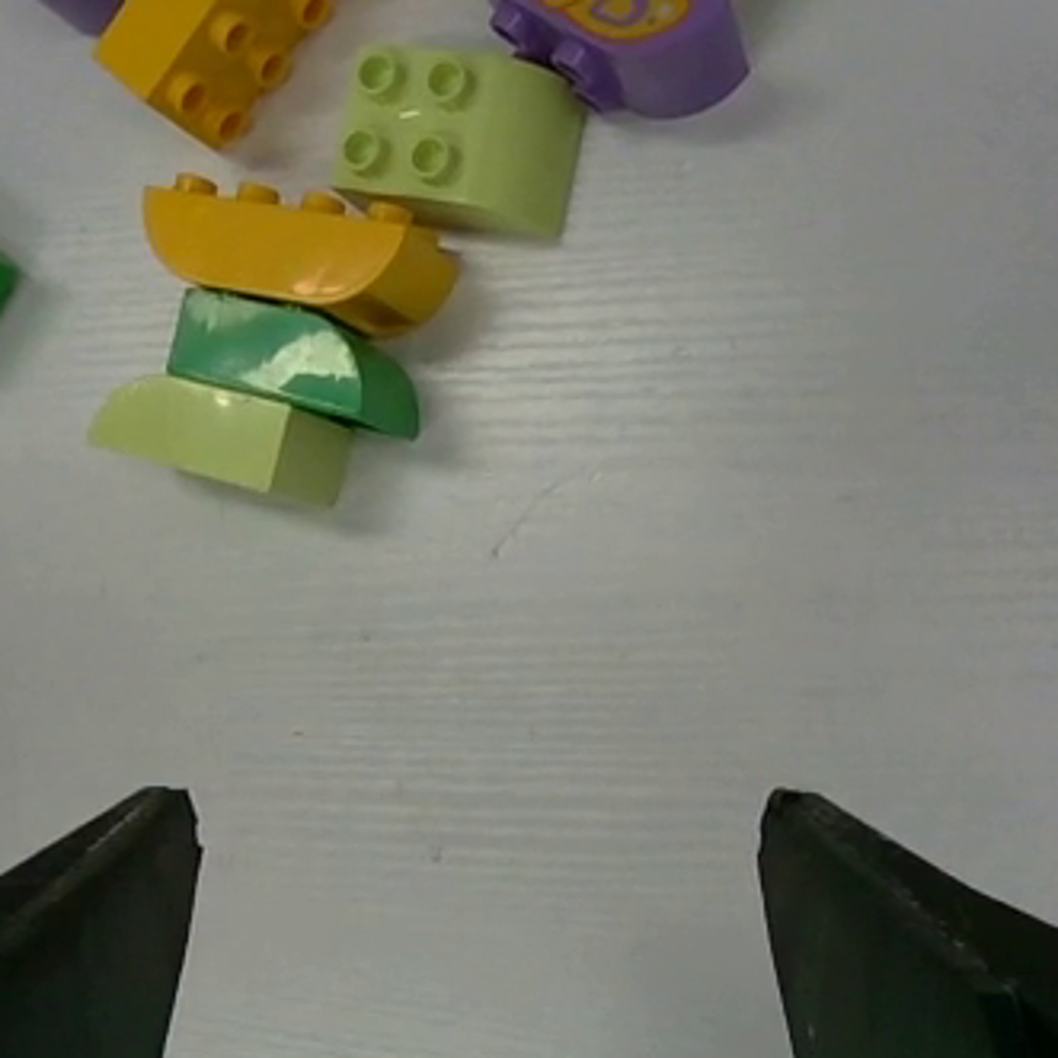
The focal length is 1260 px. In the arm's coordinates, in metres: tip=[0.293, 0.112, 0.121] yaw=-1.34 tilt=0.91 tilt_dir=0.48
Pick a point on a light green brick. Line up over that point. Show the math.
Light green brick: pixel (458, 135)
Going straight down, the gripper lands at: (662, 746)
Offset right in the picture: about -0.037 m
Offset up in the picture: about 0.127 m
Picture right, in the arm's axes = (cos(yaw), sin(yaw)) = (cos(-1.34), sin(-1.34)) = (0.229, -0.973)
Picture up, in the arm's axes = (-sin(yaw), cos(yaw)) = (0.973, 0.229)
Move = offset right * picture right + offset up * picture up = -0.037 * (0.229, -0.973) + 0.127 * (0.973, 0.229) = (0.115, 0.065) m
New position = tip + move = (0.293, 0.112) + (0.115, 0.065) = (0.408, 0.177) m
Distance to move = sqrt(0.115^2 + 0.065^2) = 0.132 m
Lined up before the move (within 0.02 m)? 0.132 >= 0.02, so no
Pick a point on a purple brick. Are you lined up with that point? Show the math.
Purple brick: pixel (644, 36)
Going straight down, the gripper lands at: (662, 746)
Offset right in the picture: about 0.004 m
Offset up in the picture: about 0.135 m
Picture right, in the arm's axes = (cos(yaw), sin(yaw)) = (cos(-1.34), sin(-1.34)) = (0.229, -0.973)
Picture up, in the arm's axes = (-sin(yaw), cos(yaw)) = (0.973, 0.229)
Move = offset right * picture right + offset up * picture up = 0.004 * (0.229, -0.973) + 0.135 * (0.973, 0.229) = (0.132, 0.027) m
New position = tip + move = (0.293, 0.112) + (0.132, 0.027) = (0.425, 0.139) m
Distance to move = sqrt(0.132^2 + 0.027^2) = 0.135 m
Lined up (within 0.02 m)? 0.135 >= 0.02, so no
